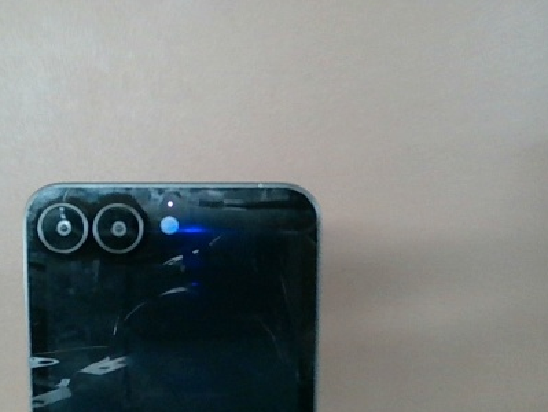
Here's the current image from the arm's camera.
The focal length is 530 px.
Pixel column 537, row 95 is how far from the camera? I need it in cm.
32.2 centimeters.
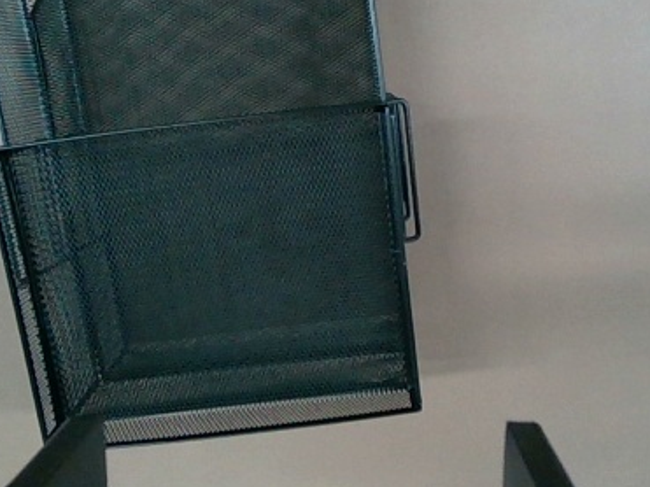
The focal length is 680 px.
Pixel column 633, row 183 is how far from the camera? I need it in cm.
54.6 centimeters.
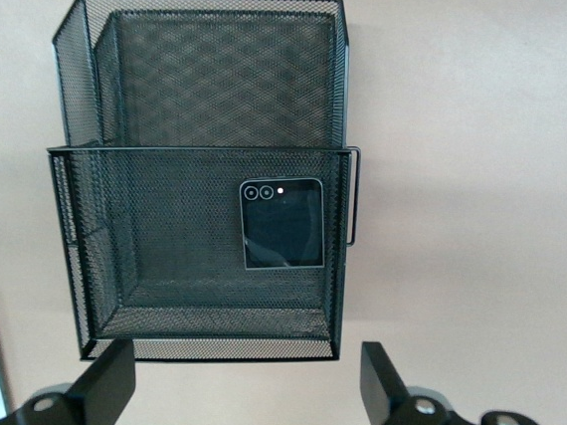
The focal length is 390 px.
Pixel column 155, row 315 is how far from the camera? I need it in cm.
42.6 centimeters.
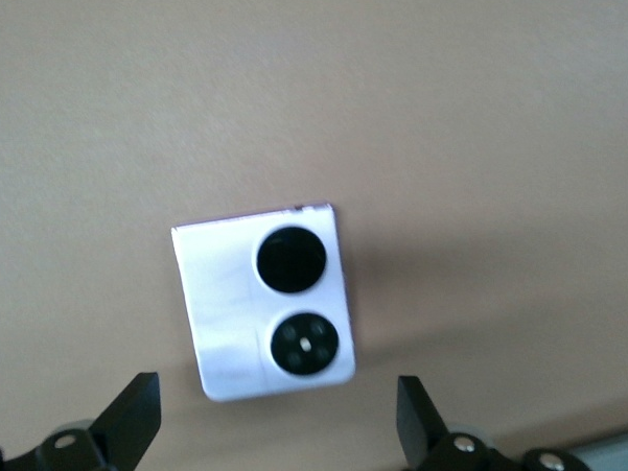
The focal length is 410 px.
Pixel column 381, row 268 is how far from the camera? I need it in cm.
20.5 centimeters.
